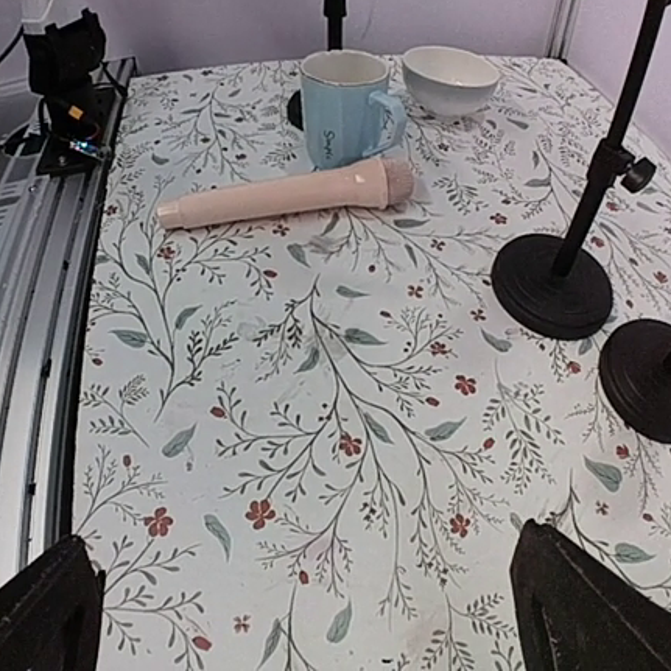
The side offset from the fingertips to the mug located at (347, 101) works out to 4.3 centimeters right.
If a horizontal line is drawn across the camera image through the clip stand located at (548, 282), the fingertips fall below it.
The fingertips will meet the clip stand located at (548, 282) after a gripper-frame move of 20.4 centimeters right, 7.6 centimeters down and 30.5 centimeters forward.
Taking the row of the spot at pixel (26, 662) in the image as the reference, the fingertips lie above it.
